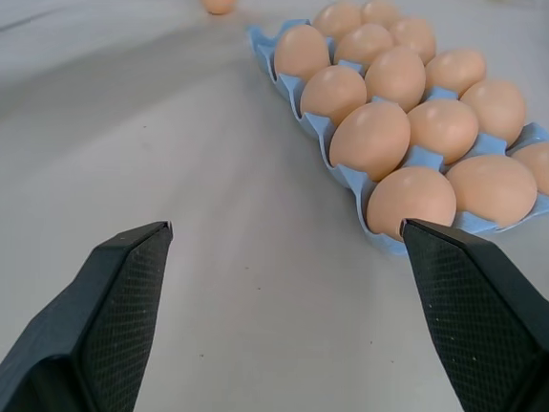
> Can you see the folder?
no
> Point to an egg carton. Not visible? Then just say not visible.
x=352, y=175
